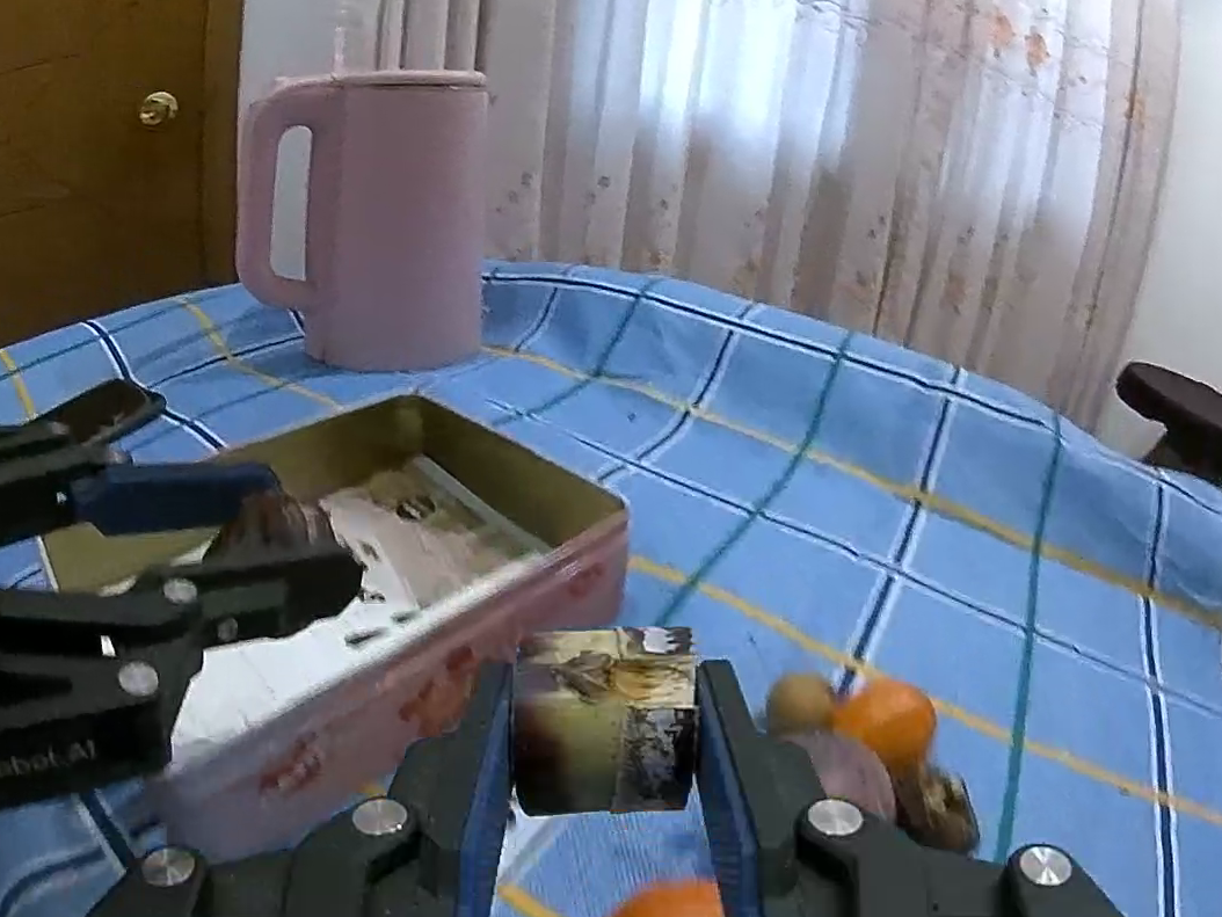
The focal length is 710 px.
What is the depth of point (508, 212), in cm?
108.1
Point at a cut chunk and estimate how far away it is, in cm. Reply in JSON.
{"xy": [605, 717], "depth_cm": 10.6}
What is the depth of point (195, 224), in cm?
96.2
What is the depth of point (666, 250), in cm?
125.5
